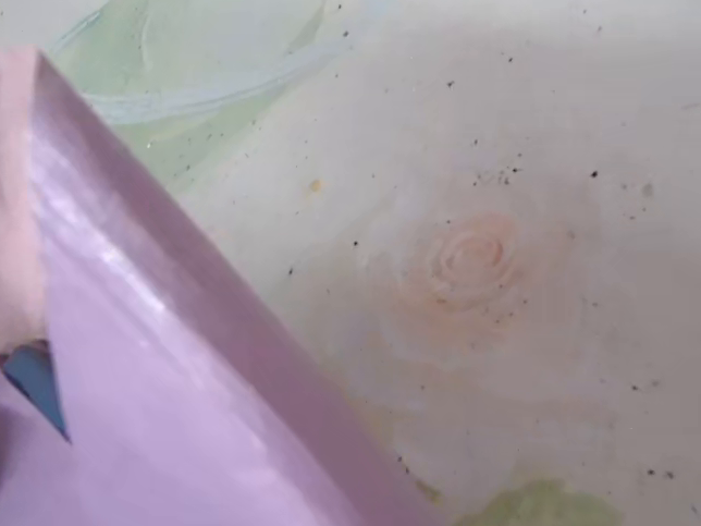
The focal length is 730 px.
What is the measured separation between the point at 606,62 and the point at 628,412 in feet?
0.412

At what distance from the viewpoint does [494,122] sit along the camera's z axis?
0.938 ft

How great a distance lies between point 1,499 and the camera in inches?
5.30

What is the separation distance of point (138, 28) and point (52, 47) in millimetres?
86

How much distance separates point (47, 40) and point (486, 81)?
345mm

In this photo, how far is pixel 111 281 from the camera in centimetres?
8.7

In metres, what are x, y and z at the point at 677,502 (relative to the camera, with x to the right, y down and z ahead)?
(0.090, 0.062, 0.194)

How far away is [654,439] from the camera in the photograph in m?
0.205

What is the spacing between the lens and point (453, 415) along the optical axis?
240 millimetres

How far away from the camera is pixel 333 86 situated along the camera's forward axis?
1.128ft

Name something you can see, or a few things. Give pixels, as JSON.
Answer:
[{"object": "gift box", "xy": [37, 395]}]

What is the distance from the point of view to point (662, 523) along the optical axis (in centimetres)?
19.4

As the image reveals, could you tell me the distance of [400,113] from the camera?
0.314 metres

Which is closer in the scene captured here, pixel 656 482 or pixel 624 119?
pixel 656 482

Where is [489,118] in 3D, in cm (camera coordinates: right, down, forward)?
(5.5, -5.1, 28.8)

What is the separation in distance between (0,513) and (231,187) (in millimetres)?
228
